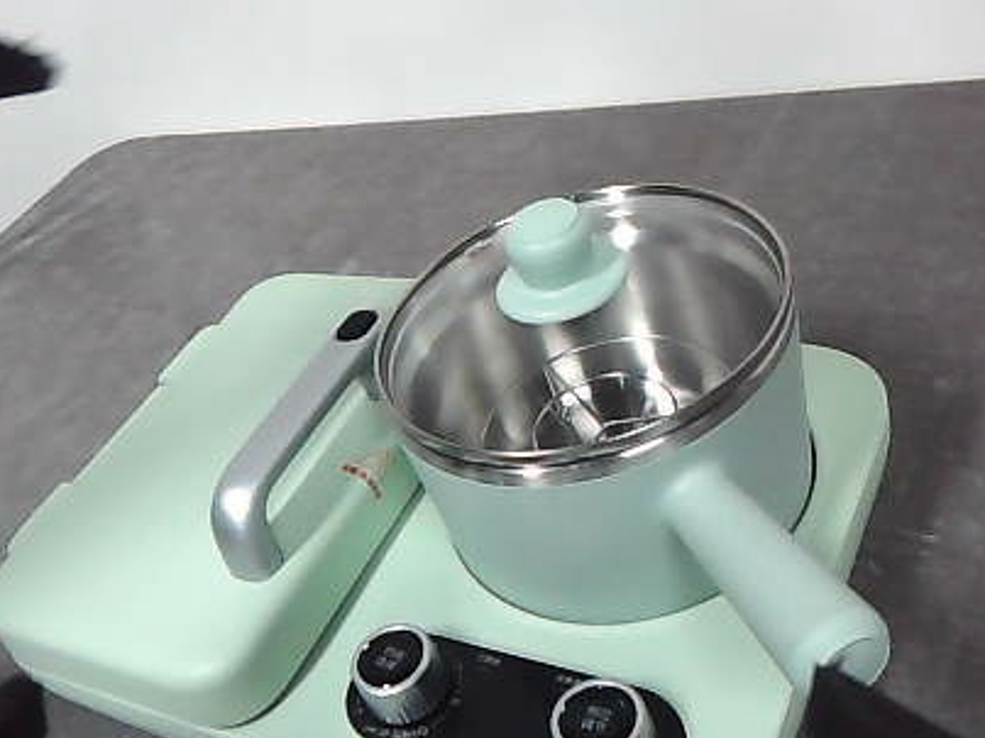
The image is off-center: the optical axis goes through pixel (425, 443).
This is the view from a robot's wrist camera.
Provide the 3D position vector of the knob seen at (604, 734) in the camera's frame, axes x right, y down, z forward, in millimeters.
(59, 96, 364)
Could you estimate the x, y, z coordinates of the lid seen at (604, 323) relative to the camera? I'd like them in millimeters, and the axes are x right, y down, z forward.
(68, -45, 415)
